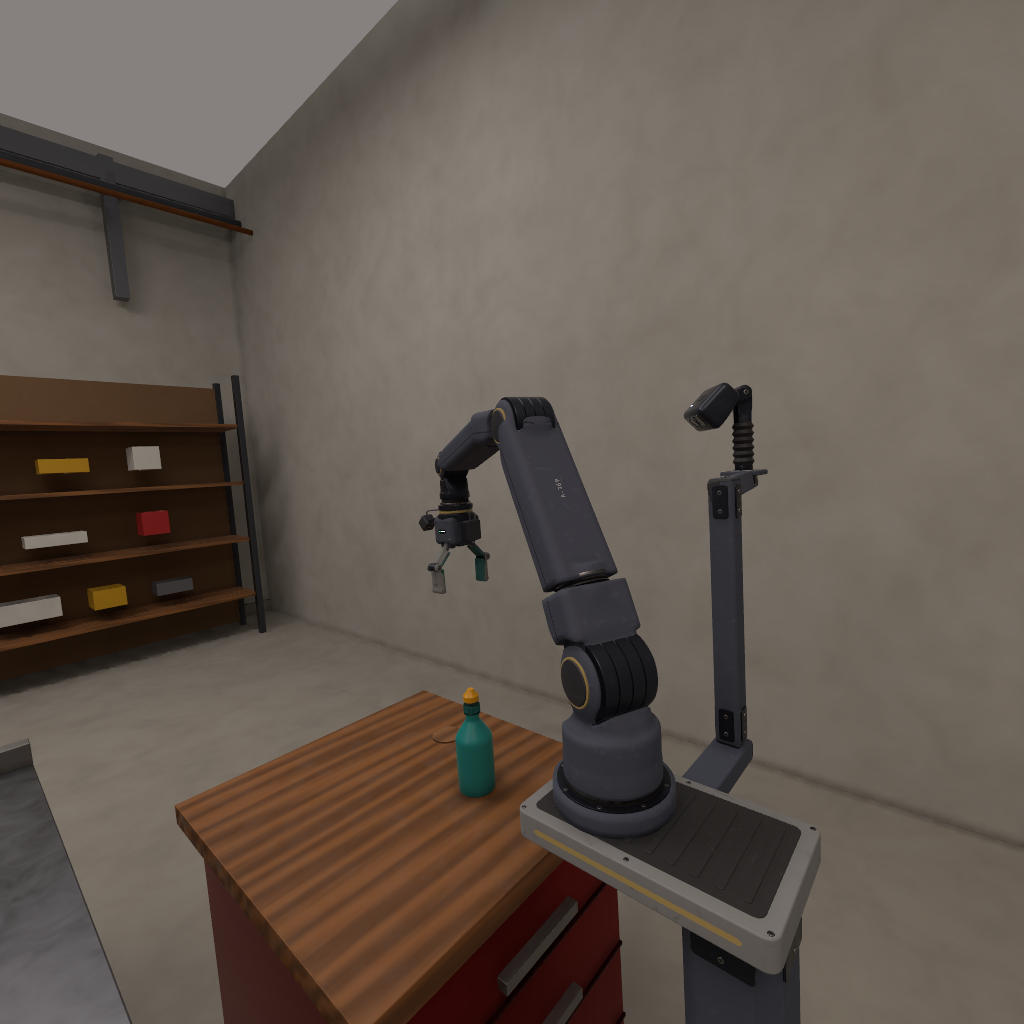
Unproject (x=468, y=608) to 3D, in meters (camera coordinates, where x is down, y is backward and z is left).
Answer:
(0.636, -3.391, 0.287)

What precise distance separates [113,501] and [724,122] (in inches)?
191.76

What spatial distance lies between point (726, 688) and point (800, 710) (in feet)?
5.860

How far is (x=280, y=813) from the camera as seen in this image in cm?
96.1

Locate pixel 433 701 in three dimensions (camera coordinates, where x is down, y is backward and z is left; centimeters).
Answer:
(51.2, -138.9, 21.2)

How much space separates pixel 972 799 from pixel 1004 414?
130.7 centimetres

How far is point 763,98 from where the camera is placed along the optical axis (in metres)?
1.960

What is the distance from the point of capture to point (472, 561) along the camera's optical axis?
3.317 m

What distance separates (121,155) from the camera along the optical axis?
4501 mm

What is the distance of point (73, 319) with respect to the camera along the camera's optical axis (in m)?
4.273

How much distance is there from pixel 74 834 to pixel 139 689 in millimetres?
1668

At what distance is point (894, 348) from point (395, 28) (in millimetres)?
3558

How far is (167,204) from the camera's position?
451.4 centimetres

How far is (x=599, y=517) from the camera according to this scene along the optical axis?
8.682 ft

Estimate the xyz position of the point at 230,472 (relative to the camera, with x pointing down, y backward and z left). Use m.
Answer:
(-0.399, -5.192, 2.841)

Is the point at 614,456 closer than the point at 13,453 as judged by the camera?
Yes

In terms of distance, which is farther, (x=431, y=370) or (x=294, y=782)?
(x=431, y=370)

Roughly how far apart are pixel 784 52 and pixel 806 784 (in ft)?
9.234

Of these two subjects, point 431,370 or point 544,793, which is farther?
point 431,370

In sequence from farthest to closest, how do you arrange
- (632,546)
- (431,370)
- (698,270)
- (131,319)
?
1. (131,319)
2. (431,370)
3. (632,546)
4. (698,270)

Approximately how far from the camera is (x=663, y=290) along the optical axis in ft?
7.536

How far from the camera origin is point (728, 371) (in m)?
2.151

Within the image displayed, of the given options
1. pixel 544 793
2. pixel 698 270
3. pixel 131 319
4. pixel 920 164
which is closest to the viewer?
pixel 544 793
